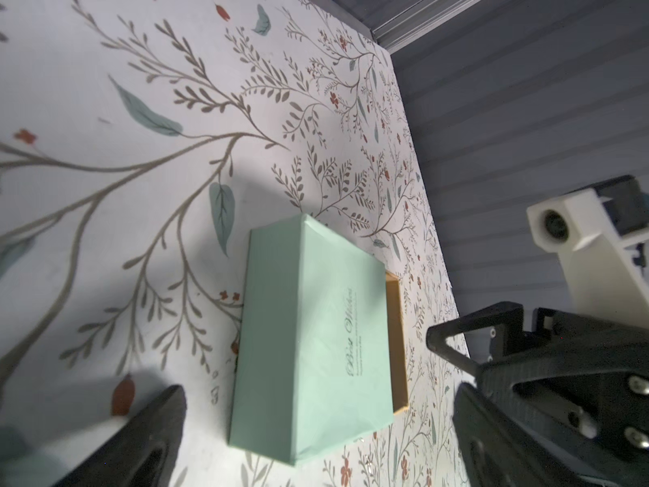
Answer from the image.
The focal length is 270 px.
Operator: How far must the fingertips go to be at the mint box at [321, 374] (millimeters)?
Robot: 13 millimeters
